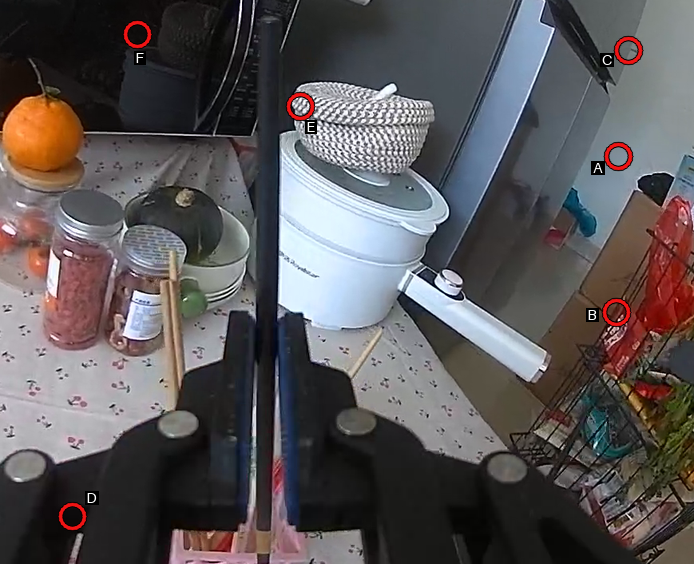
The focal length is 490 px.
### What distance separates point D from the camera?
3 inches

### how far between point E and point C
44 inches

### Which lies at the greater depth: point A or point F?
point A

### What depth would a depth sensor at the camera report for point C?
44 inches

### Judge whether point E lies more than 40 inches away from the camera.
no

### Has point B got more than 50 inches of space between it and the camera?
no

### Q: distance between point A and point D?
120 inches

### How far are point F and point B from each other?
29 inches

